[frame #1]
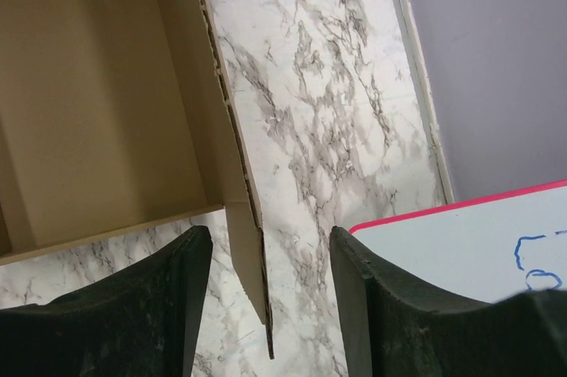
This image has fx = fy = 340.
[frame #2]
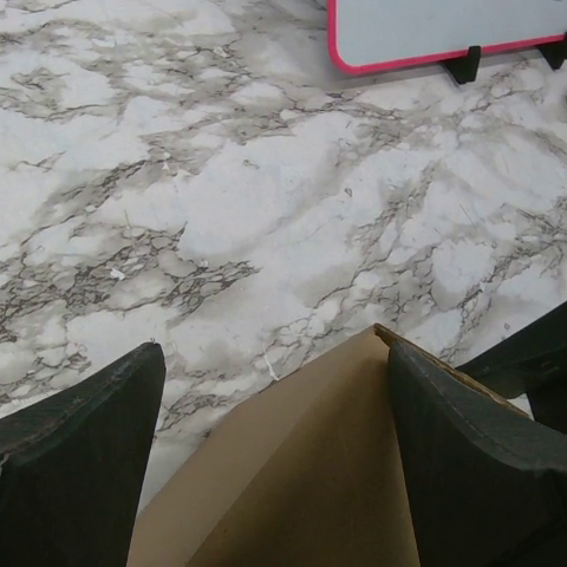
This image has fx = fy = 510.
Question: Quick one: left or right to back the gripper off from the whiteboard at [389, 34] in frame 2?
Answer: left

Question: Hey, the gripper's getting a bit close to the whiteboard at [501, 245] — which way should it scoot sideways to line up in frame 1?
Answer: right

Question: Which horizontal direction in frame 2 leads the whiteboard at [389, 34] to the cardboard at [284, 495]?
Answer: left

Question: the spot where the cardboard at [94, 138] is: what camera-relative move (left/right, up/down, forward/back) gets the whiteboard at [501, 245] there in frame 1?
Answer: left: 40.3 centimetres / up: 10.7 centimetres / back: 1.3 centimetres

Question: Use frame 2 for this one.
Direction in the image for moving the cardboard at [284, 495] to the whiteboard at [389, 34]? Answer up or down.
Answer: up

